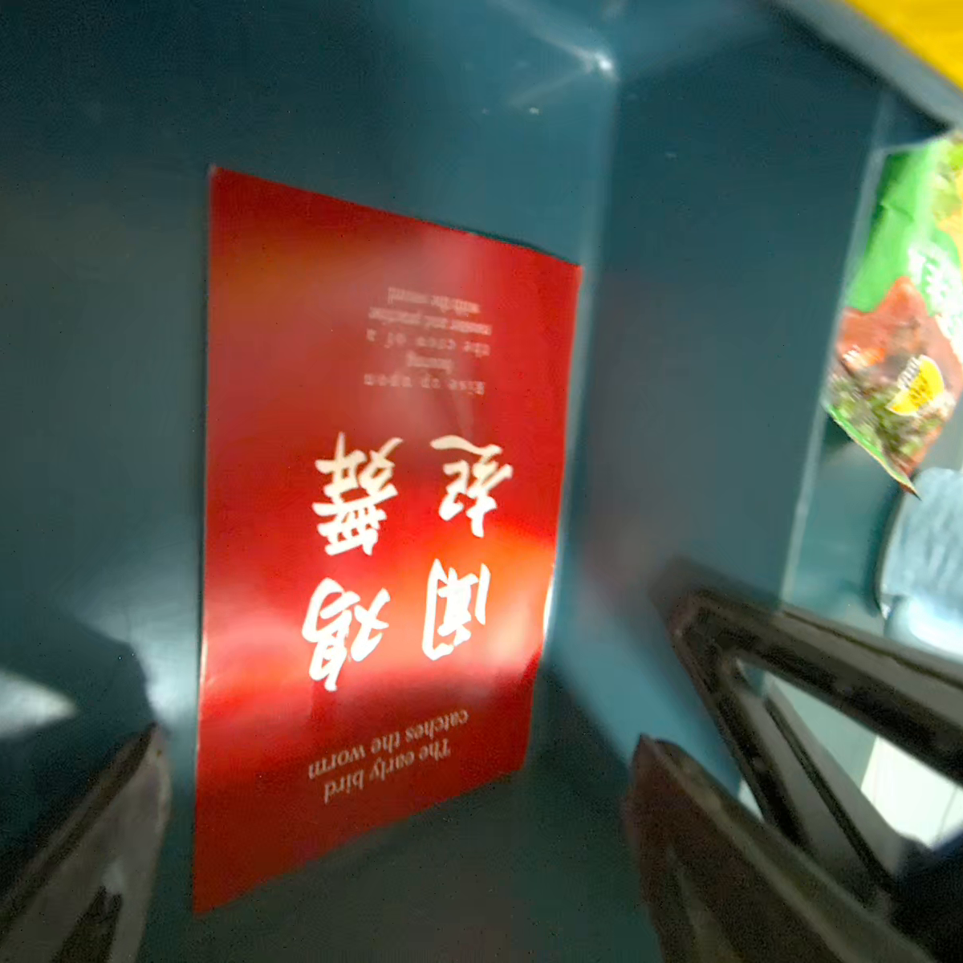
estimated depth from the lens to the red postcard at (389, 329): 0.113 meters
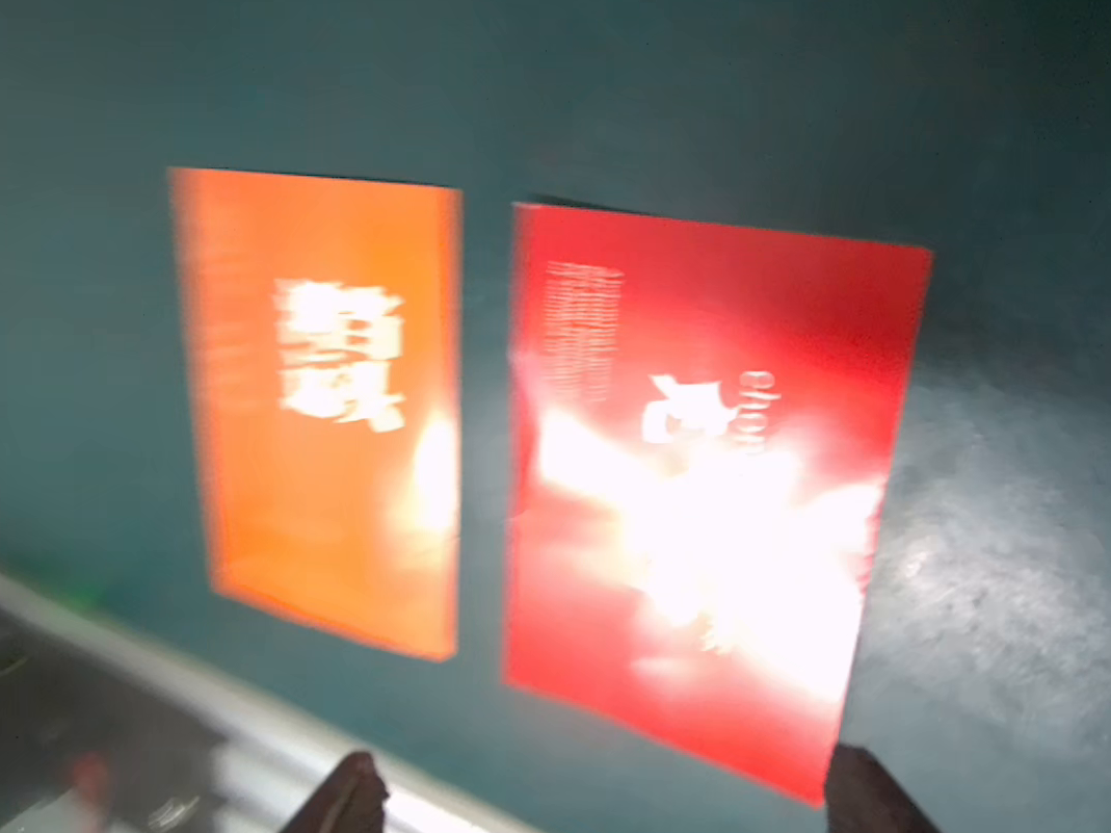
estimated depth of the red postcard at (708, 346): 0.189 meters
